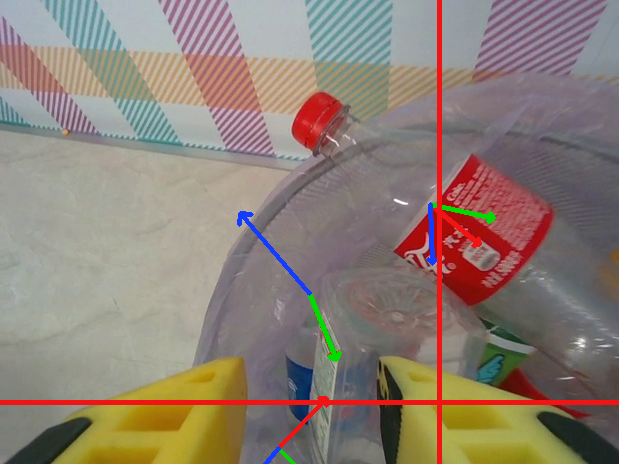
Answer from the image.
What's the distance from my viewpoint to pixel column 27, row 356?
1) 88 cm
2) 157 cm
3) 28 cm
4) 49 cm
4
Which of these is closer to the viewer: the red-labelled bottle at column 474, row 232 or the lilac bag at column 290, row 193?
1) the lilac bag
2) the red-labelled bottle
2
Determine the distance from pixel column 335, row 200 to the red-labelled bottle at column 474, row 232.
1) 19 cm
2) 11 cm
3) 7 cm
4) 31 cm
3
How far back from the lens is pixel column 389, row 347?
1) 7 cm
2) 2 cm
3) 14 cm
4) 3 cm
3
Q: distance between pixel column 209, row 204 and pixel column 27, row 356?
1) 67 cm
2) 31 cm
2
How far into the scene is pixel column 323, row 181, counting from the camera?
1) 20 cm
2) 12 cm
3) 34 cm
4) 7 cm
1
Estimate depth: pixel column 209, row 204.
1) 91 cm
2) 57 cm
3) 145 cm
2
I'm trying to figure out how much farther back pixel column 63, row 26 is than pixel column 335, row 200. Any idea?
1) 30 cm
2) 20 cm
1
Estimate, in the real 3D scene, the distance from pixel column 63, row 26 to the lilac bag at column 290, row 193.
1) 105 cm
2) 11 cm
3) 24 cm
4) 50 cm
4
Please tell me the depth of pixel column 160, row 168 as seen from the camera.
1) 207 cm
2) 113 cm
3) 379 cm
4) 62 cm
4
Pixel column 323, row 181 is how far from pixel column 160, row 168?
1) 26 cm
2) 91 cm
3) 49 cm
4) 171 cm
3
